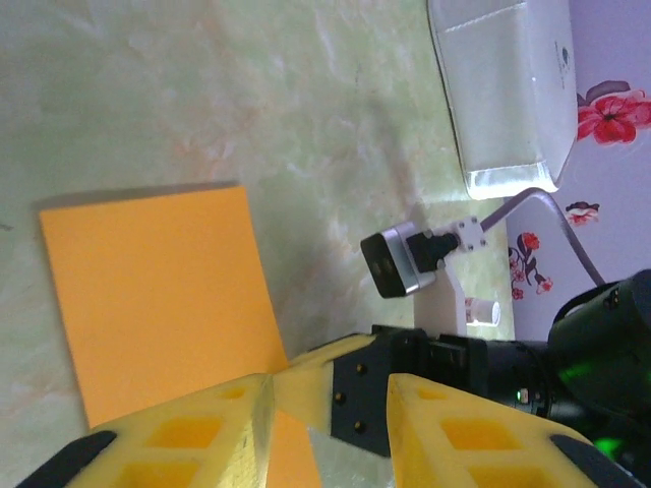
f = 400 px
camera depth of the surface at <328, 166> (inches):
11
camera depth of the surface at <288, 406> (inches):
8
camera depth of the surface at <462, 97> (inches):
17
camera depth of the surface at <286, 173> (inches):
10
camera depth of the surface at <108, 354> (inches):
7
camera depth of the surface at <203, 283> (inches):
8
